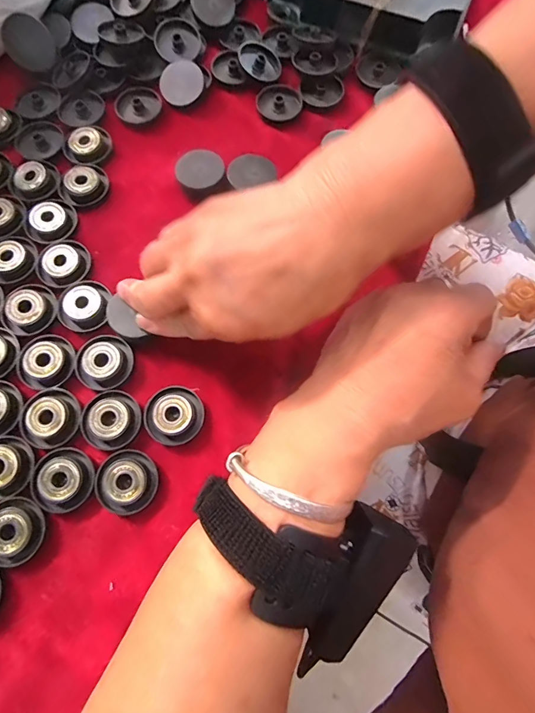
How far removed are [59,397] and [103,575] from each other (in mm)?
100

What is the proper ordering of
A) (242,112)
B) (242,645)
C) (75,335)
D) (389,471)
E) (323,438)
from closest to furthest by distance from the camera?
(242,645) < (323,438) < (75,335) < (242,112) < (389,471)

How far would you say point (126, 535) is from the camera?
0.193 metres

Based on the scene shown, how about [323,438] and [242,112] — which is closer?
[323,438]

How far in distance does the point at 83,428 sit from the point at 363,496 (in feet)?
0.794

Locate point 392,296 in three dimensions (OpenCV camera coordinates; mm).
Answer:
(60, -29, 182)

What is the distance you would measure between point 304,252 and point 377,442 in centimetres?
9.0

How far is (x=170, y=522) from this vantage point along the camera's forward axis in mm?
195

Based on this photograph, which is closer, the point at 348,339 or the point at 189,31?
the point at 348,339

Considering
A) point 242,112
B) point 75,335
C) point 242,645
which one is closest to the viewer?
point 242,645

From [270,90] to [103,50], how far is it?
5.04 inches

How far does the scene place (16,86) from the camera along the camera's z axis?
0.916 ft

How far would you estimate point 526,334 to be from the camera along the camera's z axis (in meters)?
0.365

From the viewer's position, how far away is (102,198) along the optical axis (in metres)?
0.258

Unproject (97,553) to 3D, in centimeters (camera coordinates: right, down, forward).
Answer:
(-9.1, 10.5, 19.2)

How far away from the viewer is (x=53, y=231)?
0.790ft

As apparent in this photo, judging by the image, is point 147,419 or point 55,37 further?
point 55,37

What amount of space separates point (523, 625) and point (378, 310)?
0.484 ft

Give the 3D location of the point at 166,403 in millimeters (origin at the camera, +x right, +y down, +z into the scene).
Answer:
(-57, 27, 207)

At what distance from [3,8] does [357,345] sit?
1.072 ft

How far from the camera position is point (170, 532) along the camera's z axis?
0.191 m

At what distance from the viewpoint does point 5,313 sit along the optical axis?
0.732 feet

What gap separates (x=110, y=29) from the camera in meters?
0.280
